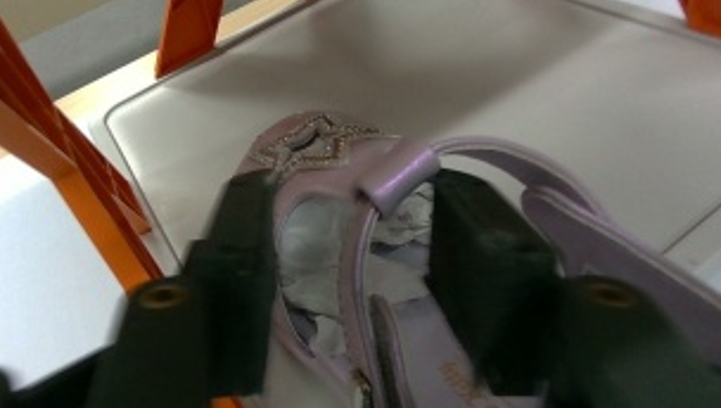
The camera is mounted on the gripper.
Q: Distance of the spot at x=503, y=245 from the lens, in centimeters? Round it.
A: Around 8 cm.
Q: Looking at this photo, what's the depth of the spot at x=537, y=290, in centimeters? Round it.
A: Looks like 8 cm.
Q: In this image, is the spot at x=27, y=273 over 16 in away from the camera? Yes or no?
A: no
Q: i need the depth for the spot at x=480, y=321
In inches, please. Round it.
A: About 3 in from the camera.
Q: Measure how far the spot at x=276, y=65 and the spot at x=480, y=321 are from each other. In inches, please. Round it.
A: Estimated: 9 in.
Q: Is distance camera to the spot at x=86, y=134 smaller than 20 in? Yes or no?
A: yes
